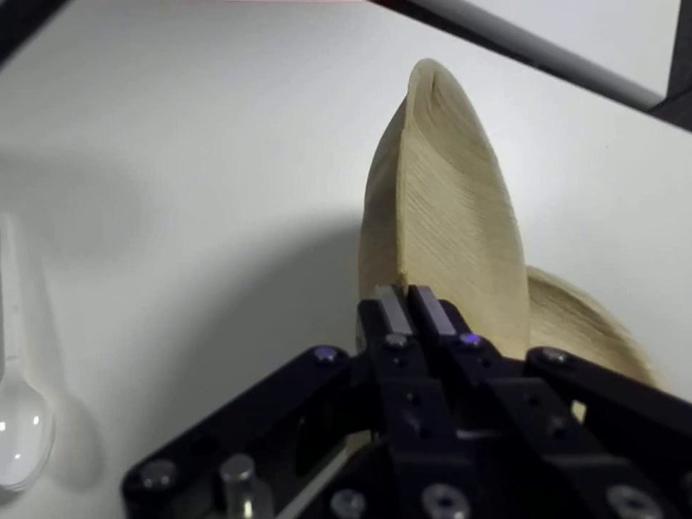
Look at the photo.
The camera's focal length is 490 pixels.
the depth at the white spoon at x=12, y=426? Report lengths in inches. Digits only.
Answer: 10.4
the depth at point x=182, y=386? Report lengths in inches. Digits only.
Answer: 12.2
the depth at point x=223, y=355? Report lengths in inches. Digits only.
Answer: 12.7
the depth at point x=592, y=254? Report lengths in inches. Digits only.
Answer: 16.7
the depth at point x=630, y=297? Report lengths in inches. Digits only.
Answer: 16.7
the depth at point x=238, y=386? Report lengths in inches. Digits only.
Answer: 12.6
